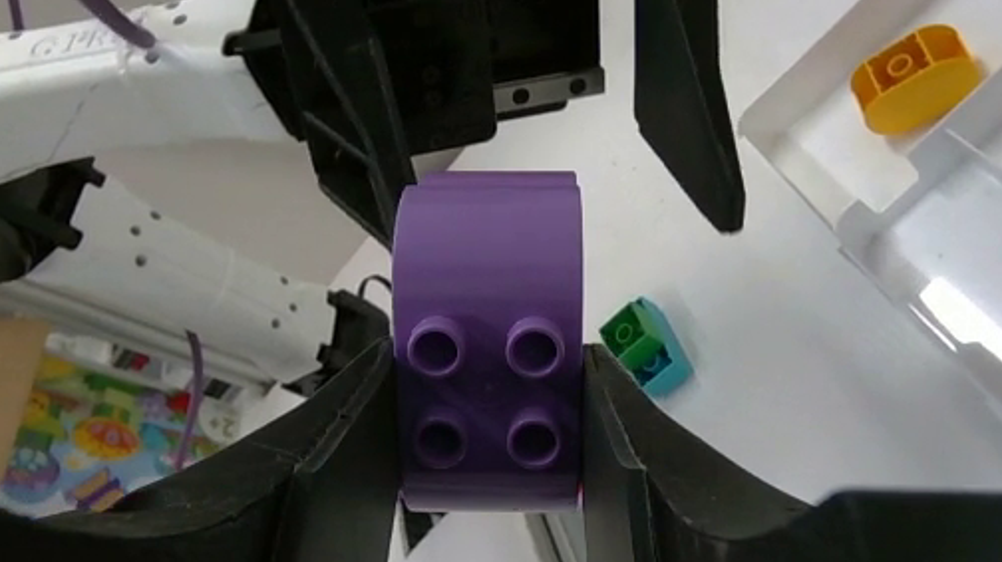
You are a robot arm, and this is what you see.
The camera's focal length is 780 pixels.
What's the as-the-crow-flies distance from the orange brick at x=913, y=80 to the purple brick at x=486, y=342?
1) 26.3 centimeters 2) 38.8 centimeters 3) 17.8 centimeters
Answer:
2) 38.8 centimeters
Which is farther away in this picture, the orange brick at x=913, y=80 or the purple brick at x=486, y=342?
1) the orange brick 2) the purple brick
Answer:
1) the orange brick
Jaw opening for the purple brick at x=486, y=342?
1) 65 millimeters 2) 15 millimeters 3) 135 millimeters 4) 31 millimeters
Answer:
4) 31 millimeters
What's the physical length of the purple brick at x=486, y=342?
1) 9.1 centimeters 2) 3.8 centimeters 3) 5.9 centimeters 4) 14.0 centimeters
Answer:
3) 5.9 centimeters
